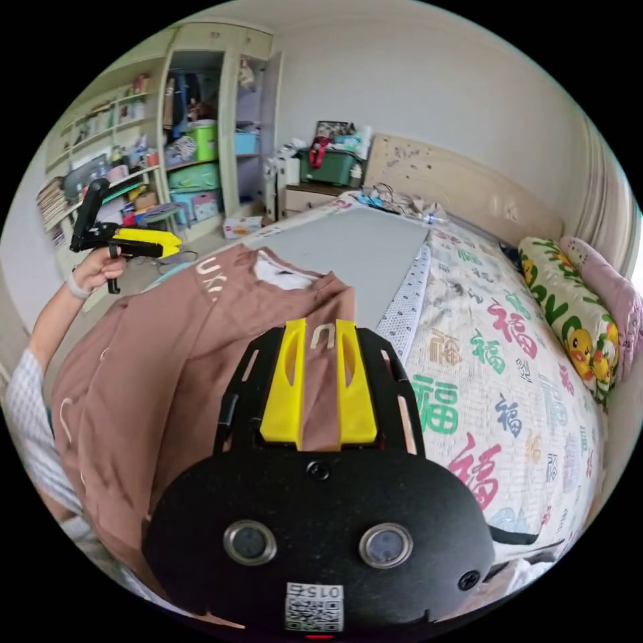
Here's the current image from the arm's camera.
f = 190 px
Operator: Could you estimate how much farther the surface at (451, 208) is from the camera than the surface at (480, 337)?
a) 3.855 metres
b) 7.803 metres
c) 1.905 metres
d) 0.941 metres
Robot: d)
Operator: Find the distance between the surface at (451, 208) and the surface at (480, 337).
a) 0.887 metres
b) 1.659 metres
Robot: b)
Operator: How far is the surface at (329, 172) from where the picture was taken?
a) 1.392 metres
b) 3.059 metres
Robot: a)
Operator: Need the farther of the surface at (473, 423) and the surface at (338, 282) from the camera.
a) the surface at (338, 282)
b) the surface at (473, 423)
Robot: a)
